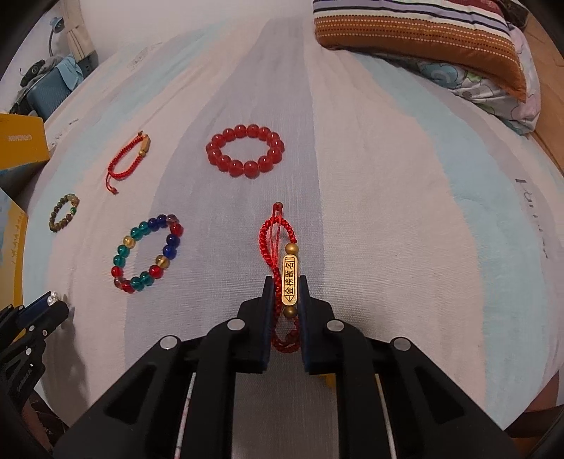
**farther from camera: the surface at (x=435, y=280) than the surface at (x=269, y=392)? Yes or no?**
Yes.

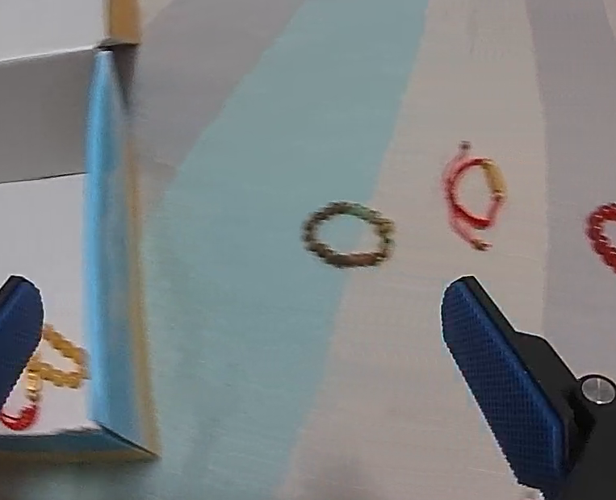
**farther from camera: the surface at (x=500, y=329) than the surface at (x=431, y=331)? Yes or no?**
No.

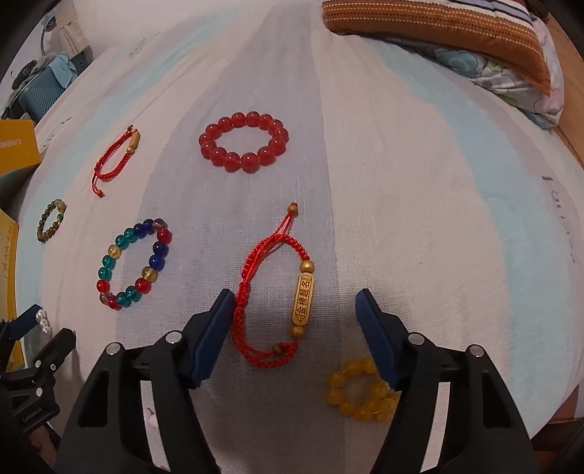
**farther from camera: the surface at (x=375, y=306) than the surface at (x=437, y=290)? Yes or no?**
No.

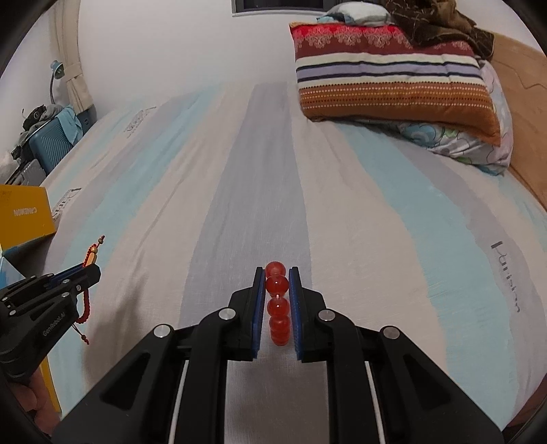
**farther from camera: the surface at (x=444, y=293) than the surface at (x=303, y=56)? Yes or no?**
No.

